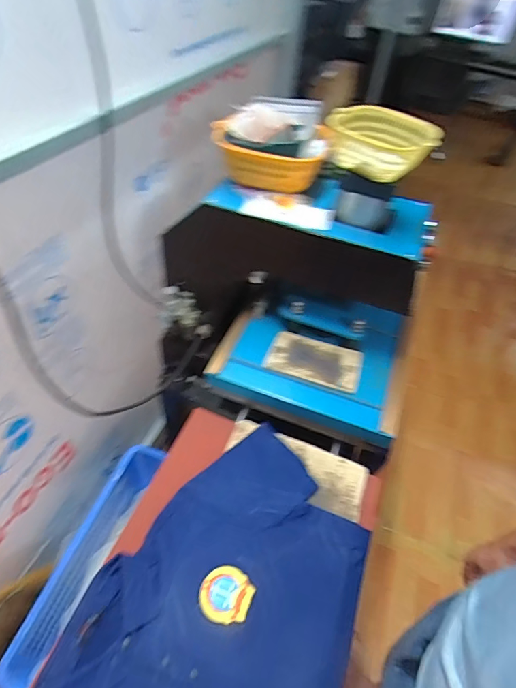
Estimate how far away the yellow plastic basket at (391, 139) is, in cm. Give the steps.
Opposite edges: (325, 118), (430, 153)
True span ≈ 20.0 cm
Span in the image = sqrt((430 - 325)^2 + (153 - 118)^2) = 111 px
Focal length ≈ 410 px
Depth = focal length * true span / span in the image = 410 * 20.0 / 111 = 73.9 cm
